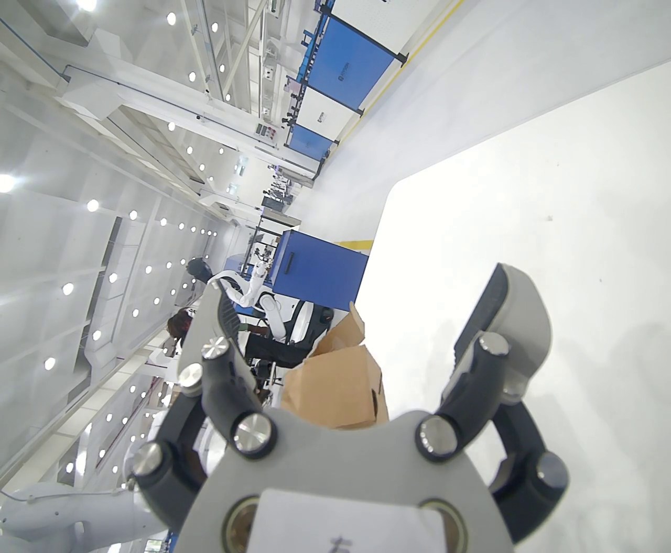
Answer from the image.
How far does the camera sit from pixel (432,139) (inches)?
Looking through the camera, pixel (432,139) is about 80.3 in away.

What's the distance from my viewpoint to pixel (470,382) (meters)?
The camera is separated from pixel (470,382) by 0.066 m.

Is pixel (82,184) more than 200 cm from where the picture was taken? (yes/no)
Yes

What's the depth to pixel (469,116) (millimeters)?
The distance between the lens and pixel (469,116) is 1698 mm.

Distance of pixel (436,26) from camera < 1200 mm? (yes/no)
No

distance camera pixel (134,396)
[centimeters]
Relative to the camera, pixel (134,396) sits at a depth of 520.8 cm.

